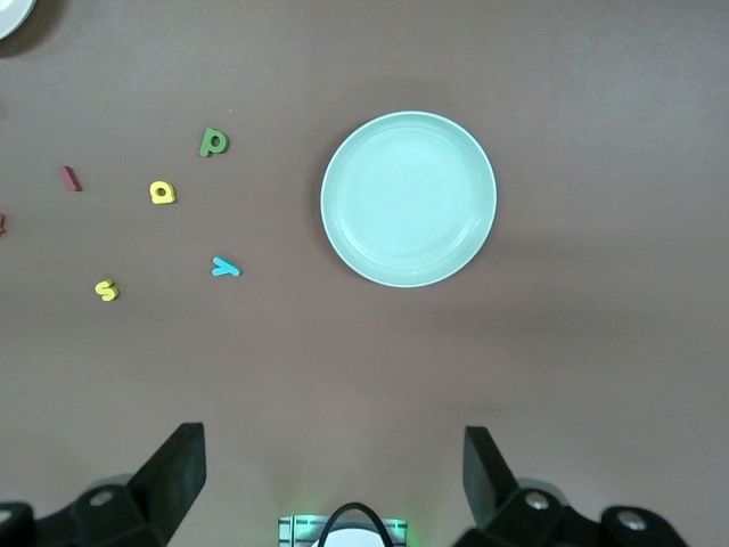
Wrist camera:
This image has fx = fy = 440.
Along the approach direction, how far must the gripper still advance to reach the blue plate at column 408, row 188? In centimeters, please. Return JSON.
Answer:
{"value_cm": 36.4}
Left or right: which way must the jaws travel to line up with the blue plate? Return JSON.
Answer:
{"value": "right"}
